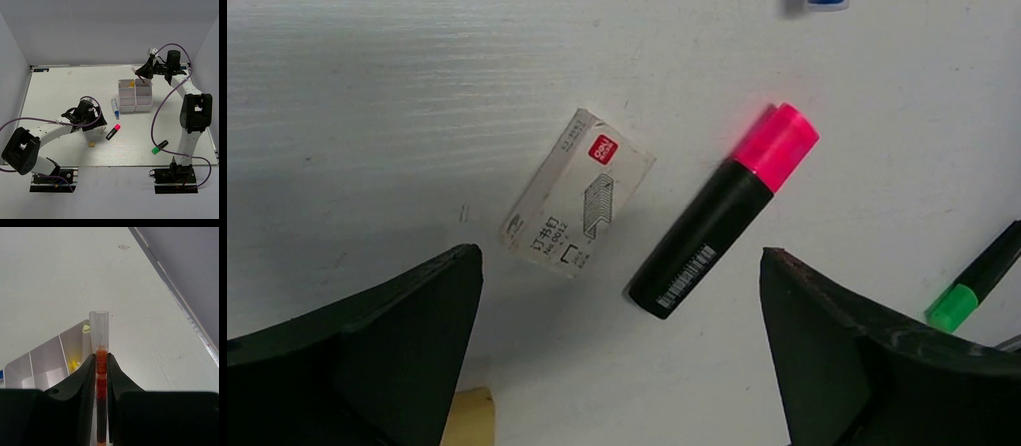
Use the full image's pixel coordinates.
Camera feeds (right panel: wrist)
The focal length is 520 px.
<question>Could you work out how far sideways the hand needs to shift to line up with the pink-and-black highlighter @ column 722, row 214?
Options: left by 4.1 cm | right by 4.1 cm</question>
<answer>right by 4.1 cm</answer>
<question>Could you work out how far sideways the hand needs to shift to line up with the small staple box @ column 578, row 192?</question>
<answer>Left by 1.5 cm</answer>
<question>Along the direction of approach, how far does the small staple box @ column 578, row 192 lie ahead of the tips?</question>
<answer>3.1 cm</answer>
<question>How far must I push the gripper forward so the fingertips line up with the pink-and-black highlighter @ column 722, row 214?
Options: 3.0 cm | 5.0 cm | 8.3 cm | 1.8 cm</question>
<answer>5.0 cm</answer>
